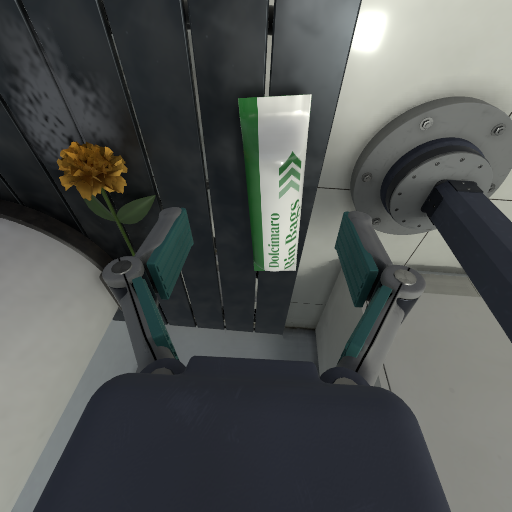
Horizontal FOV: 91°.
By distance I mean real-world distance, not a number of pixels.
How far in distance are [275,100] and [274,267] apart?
15.0 centimetres

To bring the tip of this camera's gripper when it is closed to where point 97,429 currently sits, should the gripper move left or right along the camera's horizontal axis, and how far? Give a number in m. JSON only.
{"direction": "left", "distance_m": 0.034}

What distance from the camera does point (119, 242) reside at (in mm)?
331

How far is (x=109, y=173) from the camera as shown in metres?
0.22

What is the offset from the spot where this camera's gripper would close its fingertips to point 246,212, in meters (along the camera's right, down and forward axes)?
(-0.015, -0.037, 0.144)

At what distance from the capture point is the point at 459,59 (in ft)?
1.62

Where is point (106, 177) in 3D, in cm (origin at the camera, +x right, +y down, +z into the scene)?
(-13.1, -6.9, 21.8)

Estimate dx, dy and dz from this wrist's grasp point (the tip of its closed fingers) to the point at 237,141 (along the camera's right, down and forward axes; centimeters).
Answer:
(-2.0, -9.1, 8.8)

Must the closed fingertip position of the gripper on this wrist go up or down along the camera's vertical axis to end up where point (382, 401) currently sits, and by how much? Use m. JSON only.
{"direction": "down", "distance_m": 0.042}

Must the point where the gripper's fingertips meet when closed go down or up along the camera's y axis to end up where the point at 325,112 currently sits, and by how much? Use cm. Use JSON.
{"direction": "up", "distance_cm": 10.4}

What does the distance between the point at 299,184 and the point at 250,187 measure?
0.133 feet

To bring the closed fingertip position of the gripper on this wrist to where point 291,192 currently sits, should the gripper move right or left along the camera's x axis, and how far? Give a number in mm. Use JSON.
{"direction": "right", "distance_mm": 25}

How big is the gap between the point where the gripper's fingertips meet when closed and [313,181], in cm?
13.7

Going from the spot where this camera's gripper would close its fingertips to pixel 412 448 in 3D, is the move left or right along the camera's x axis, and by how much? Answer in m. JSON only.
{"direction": "right", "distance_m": 0.024}

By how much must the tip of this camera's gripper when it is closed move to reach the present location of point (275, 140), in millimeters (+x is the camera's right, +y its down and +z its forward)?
(10, -72, 47)

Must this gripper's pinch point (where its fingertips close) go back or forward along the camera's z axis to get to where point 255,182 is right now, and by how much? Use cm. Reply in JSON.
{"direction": "forward", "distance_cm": 6.3}

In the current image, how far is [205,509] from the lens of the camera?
39 mm

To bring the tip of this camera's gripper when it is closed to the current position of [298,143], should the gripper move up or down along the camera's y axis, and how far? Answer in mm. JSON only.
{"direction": "up", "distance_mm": 70}

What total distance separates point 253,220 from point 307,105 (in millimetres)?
100

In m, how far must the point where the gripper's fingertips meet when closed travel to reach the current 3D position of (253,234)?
0.11
